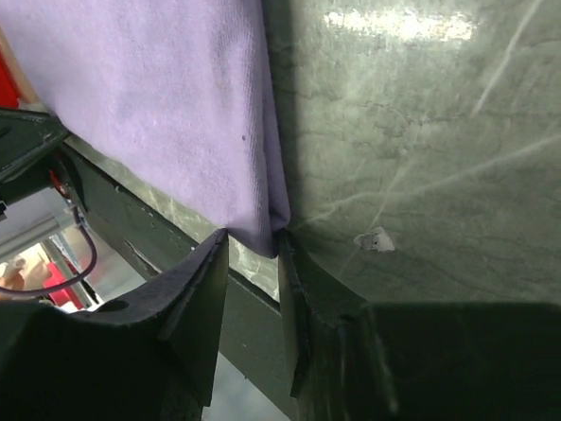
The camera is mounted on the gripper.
With respect to the gripper tips, the lateral displacement of the lavender cloth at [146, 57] is 39 mm to the left.
The along-axis distance from the fingertips to the lavender cloth works out to 44 mm.
